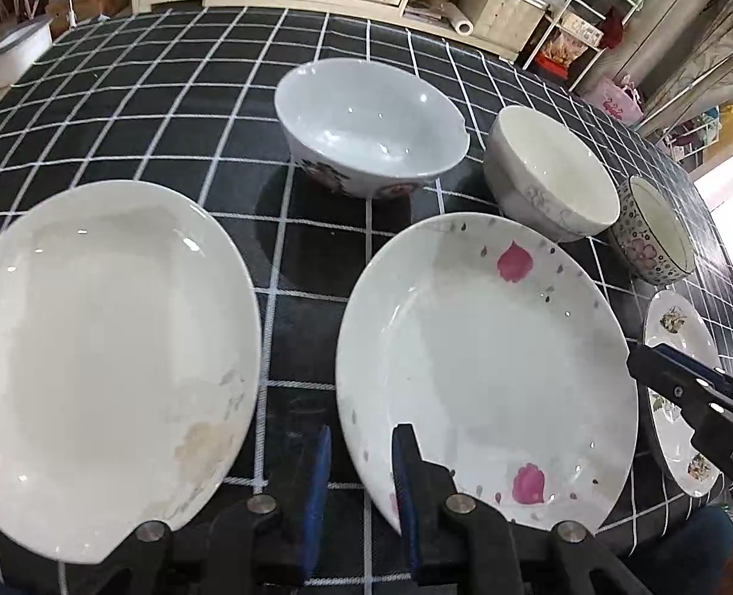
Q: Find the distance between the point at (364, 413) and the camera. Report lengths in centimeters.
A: 14.3 centimeters or so.
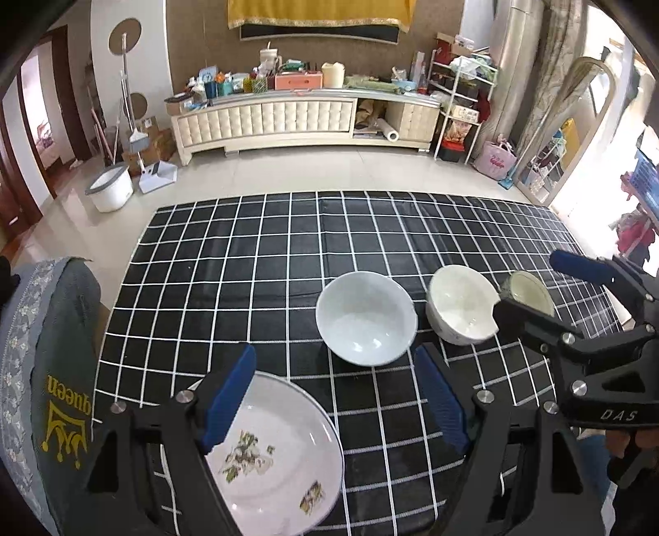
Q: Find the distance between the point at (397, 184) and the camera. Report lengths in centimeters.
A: 131.0 centimeters or so.
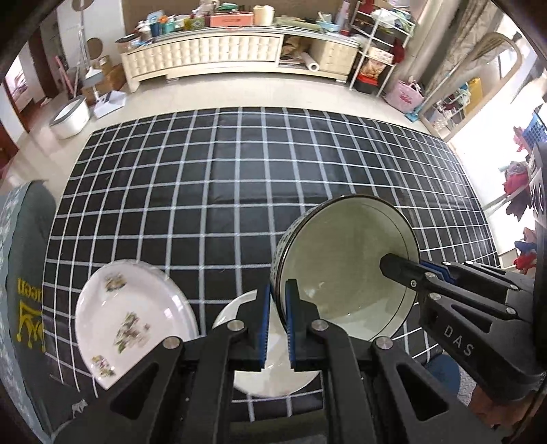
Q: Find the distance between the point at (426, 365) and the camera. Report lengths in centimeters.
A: 23.3 centimeters or so.
